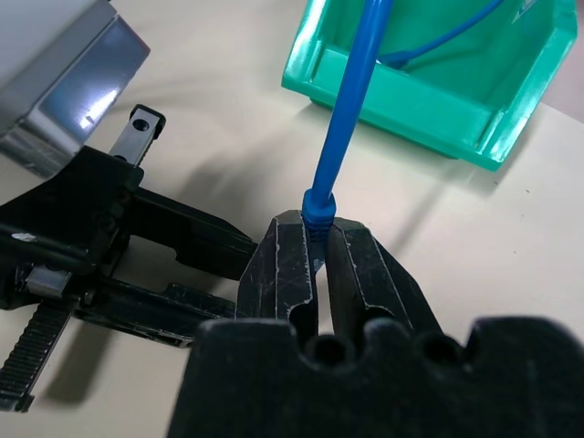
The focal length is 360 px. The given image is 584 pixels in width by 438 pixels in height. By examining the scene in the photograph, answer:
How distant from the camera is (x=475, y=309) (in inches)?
6.07

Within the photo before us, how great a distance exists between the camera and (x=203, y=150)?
183 mm

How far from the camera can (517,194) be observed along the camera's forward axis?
7.33 inches

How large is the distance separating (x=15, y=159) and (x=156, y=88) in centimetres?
15.2

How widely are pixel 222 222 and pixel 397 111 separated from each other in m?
0.094

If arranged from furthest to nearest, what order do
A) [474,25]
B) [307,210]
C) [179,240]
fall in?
1. [474,25]
2. [179,240]
3. [307,210]

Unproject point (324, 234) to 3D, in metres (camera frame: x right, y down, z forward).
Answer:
(0.012, 0.005, 0.112)

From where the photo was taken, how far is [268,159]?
0.185m

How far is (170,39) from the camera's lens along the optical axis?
21.8cm

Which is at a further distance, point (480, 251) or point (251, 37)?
point (251, 37)

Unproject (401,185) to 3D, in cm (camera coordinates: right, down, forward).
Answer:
(6.0, -1.7, 18.6)

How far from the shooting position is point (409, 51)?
22.8 cm

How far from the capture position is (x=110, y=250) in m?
0.129

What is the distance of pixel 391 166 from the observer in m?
0.192

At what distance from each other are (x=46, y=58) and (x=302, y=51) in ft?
0.425

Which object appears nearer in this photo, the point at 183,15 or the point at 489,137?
the point at 489,137

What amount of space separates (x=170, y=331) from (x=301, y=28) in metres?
0.142

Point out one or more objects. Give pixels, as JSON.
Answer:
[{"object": "blue cable", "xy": [351, 119]}]
